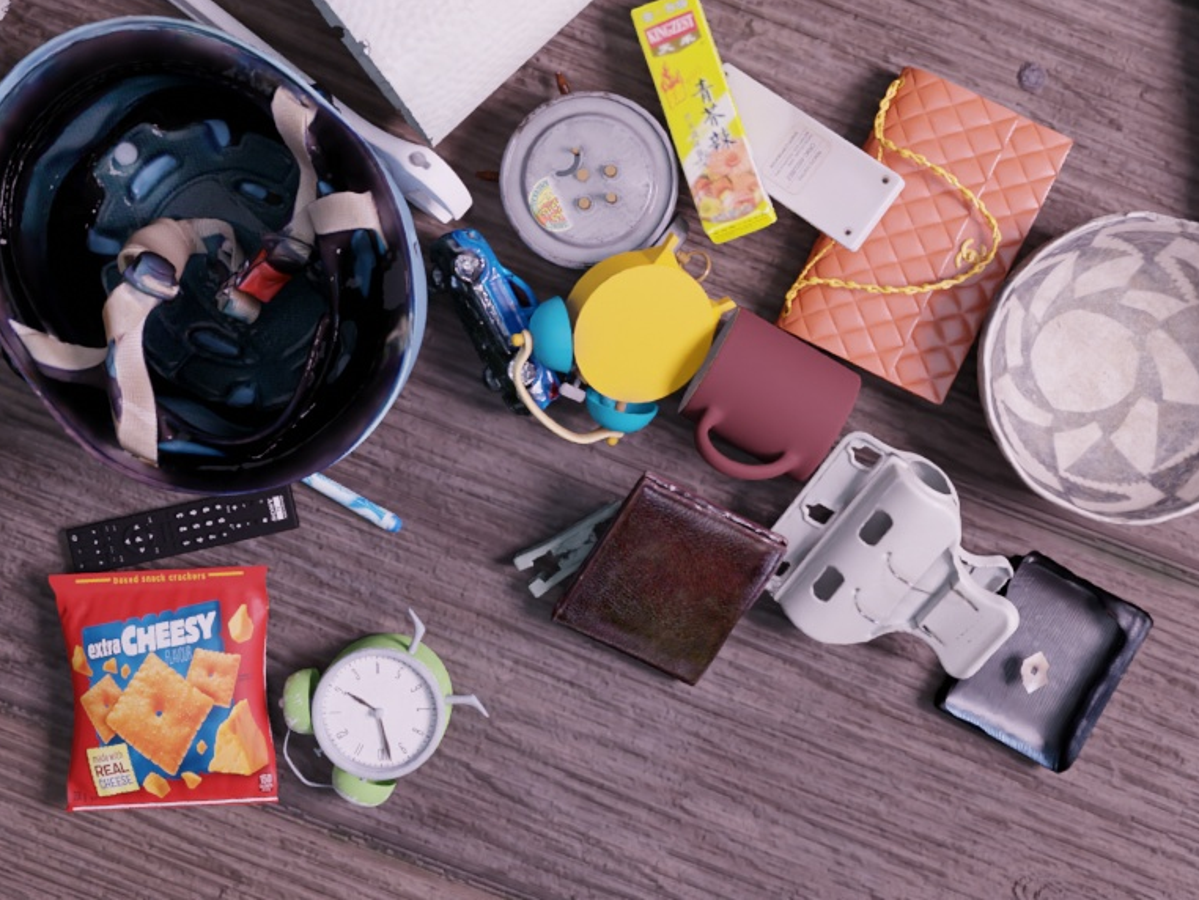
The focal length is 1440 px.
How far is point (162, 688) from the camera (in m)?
0.853
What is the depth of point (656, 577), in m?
0.838
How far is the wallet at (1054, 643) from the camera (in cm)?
87.7
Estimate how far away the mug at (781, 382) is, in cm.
83.8
